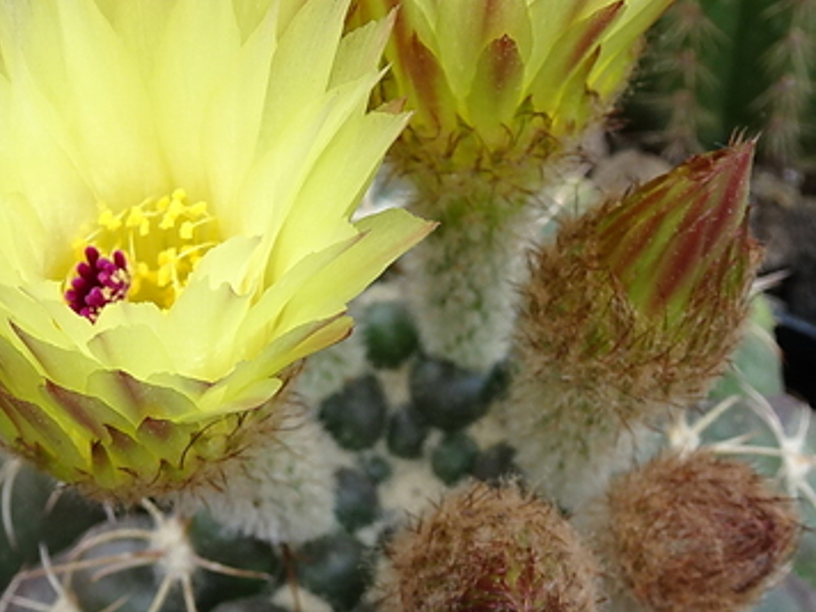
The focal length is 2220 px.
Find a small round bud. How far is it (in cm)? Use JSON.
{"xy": [491, 599], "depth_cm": 20.1}
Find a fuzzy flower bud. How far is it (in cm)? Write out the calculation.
Pixel: (631, 322)
Opposite edges: (535, 482), (746, 143)
Apparent size = sqrt((746 - 535)**2 + (482 - 143)**2) = 399 px
Real size ~ 3.8 cm
Depth = focal length * real size / apparent size = 2220 * 3.8 / 399 = 21.1 cm
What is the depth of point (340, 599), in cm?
23.5
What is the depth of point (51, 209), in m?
0.200
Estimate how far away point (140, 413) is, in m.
0.176
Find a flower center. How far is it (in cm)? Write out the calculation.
Pixel: (140, 255)
Opposite edges: (65, 299), (209, 216)
Apparent size = sqrt((209 - 65)**2 + (299 - 216)**2) = 166 px
Real size ~ 1.5 cm
Depth = focal length * real size / apparent size = 2220 * 1.5 / 166 = 20.1 cm
